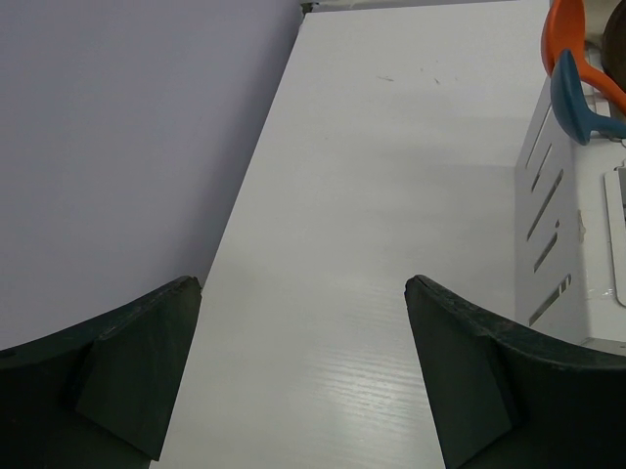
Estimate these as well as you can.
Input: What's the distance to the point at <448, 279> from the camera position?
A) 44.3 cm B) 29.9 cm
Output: B)
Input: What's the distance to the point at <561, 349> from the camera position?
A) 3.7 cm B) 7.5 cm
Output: B)
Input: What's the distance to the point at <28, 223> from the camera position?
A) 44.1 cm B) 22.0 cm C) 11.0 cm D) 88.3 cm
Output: B)
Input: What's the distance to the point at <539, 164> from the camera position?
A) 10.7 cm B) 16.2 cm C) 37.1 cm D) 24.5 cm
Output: D)
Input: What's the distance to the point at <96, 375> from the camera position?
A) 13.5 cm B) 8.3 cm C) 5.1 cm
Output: B)
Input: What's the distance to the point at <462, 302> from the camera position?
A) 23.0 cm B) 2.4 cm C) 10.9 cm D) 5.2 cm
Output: C)
